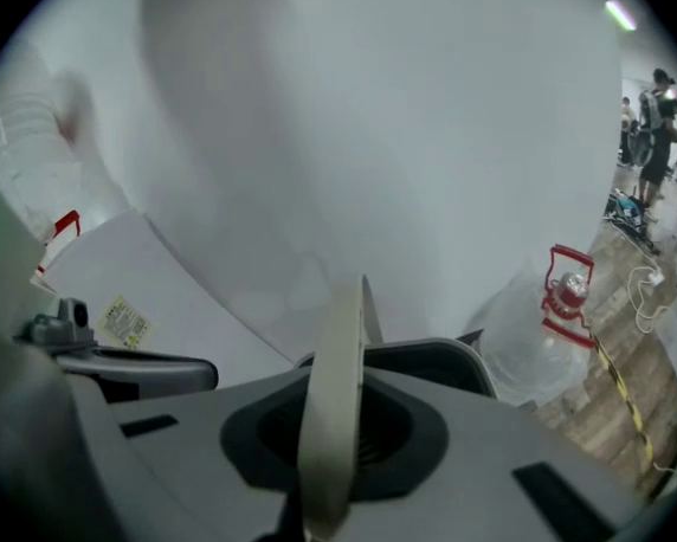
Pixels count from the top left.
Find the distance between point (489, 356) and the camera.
Approximately 33.5 centimeters
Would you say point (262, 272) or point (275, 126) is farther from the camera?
Point (262, 272)
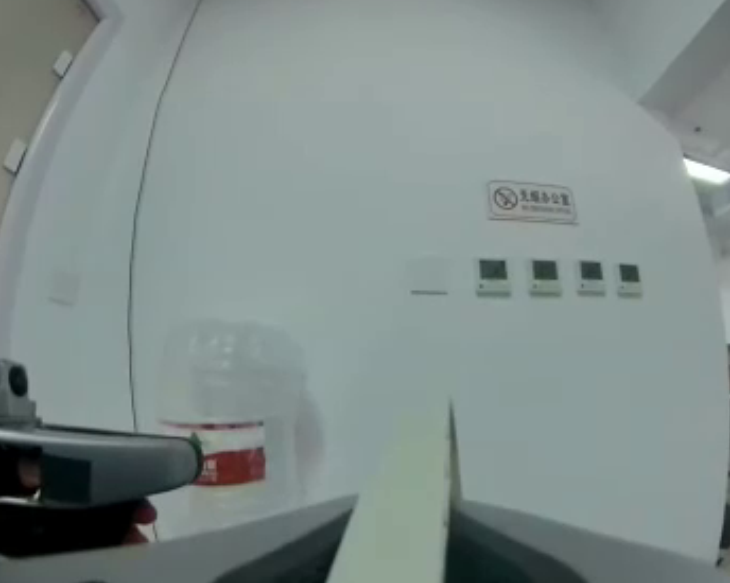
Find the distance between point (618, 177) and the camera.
Approximately 77.6 centimeters
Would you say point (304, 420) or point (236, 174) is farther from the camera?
Point (236, 174)
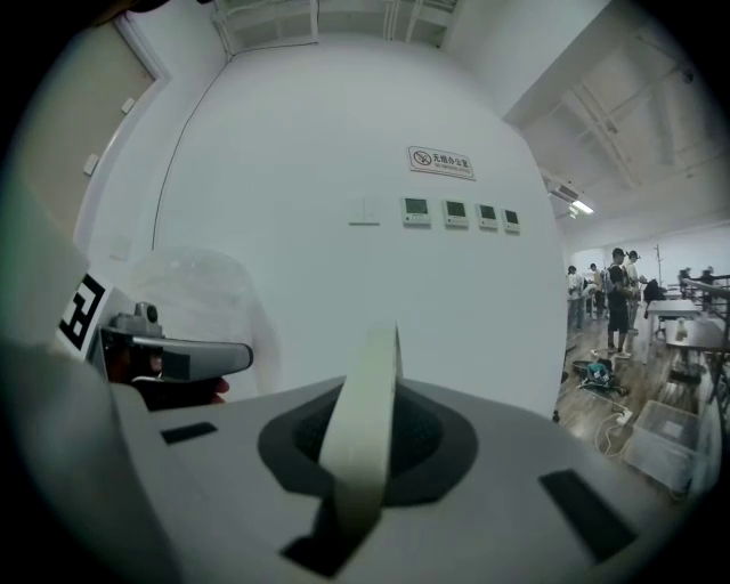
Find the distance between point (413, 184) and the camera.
Approximately 47.0 centimeters
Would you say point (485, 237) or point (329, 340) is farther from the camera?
Point (485, 237)
